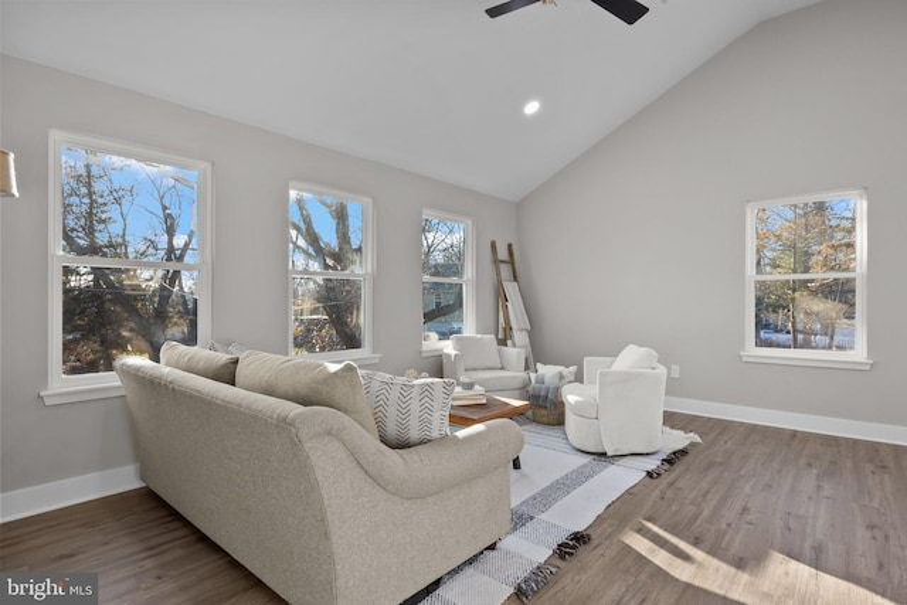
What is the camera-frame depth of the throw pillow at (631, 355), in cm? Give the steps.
Opposite edges: (613, 361), (658, 361)
Actual size across the view ≈ 35.4 cm
Apparent size = 658 - 613 = 45 px
Focal length ≈ 470 px
Distance = focal length * actual size / apparent size = 470 * 35.4 / 45 = 369.7 cm
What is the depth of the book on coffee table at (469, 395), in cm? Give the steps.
Opposite edges: (451, 396), (485, 394)
Actual size across the view ≈ 24.1 cm
Apparent size = sqrt((485 - 451)^2 + (396 - 394)^2) = 34 px
Distance = focal length * actual size / apparent size = 470 * 24.1 / 34 = 333.1 cm
